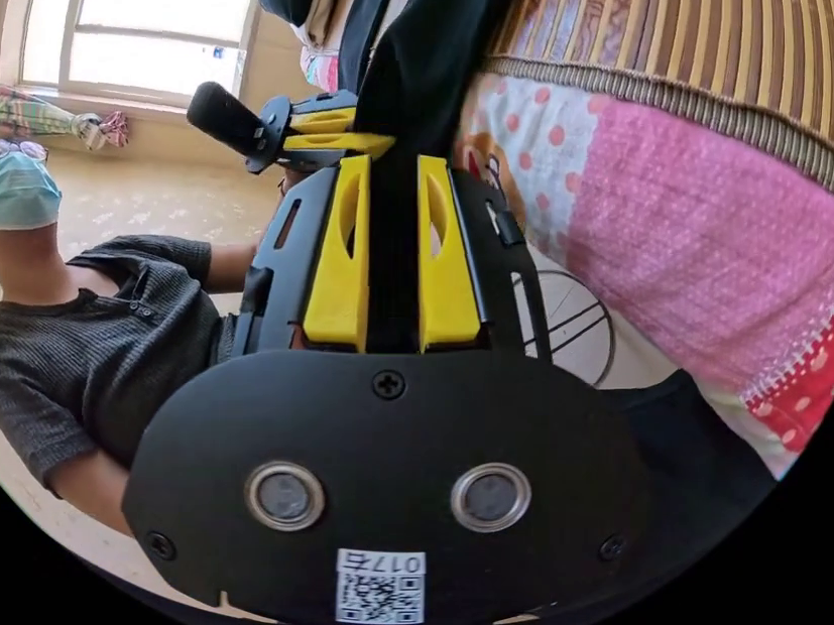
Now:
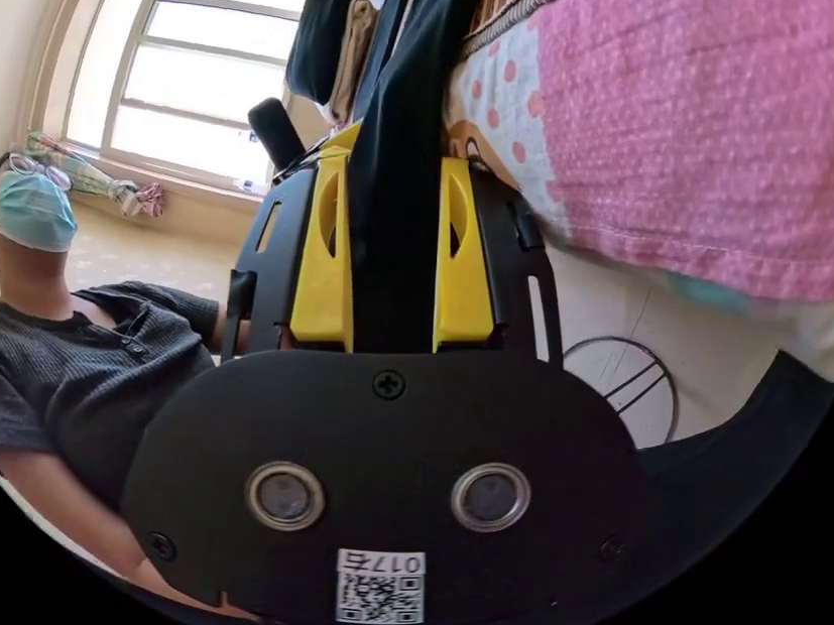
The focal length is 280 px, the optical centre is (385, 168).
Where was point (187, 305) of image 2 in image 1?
[181, 251]
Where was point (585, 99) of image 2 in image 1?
[617, 208]
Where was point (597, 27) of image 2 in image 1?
[651, 166]
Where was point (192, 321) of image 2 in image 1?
[188, 267]
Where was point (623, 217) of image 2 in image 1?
[609, 282]
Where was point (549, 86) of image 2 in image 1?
[591, 178]
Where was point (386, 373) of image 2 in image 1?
on the gripper
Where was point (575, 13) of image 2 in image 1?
[639, 137]
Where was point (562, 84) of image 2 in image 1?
[603, 184]
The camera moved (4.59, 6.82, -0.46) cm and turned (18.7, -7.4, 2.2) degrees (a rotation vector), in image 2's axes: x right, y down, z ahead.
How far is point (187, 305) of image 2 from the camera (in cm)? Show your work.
In image 1: (181, 251)
Lens distortion: too large to triangulate
Depth by eye ≈ 40.3 cm
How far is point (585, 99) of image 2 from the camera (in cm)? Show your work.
In image 1: (617, 208)
Lens distortion: too large to triangulate
Depth by eye ≈ 8.2 cm
